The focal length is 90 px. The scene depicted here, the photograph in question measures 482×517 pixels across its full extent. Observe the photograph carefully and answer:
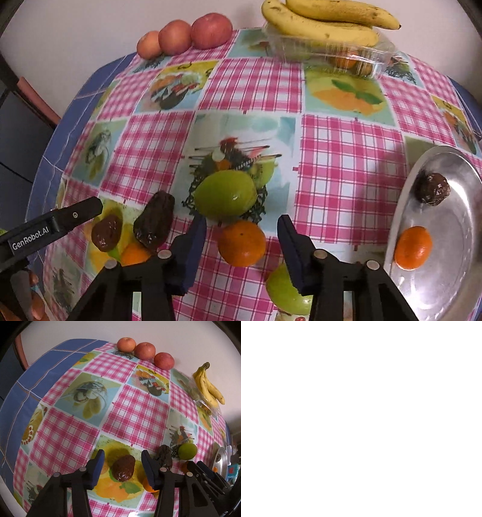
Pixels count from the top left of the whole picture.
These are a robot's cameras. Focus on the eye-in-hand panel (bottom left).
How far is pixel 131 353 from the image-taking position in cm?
27.9

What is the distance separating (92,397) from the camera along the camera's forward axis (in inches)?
7.19

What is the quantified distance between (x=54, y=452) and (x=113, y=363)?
0.272m

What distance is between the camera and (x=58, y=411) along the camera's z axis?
15.8 cm

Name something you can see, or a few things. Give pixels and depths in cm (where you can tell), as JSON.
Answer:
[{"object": "dark brown date", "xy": [123, 469], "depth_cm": 12.5}, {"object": "orange", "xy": [148, 486]}, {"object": "green lime", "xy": [187, 451], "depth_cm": 15.4}]

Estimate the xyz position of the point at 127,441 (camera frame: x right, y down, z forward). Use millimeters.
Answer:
(10, 28, 168)

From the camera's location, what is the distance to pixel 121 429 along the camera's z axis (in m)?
0.173

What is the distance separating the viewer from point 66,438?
147 mm

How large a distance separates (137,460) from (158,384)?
0.212m

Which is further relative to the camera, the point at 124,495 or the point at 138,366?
the point at 138,366

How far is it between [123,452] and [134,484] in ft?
0.210

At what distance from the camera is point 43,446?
13.1 centimetres

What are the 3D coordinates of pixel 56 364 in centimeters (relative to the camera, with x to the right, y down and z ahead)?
(-22.4, -21.5, 20.2)

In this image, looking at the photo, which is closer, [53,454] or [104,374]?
[53,454]

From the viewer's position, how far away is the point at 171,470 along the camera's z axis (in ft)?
0.543

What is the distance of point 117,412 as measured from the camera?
182 millimetres

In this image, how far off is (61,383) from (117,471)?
0.773 ft

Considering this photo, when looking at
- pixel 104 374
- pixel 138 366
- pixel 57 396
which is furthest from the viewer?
pixel 138 366
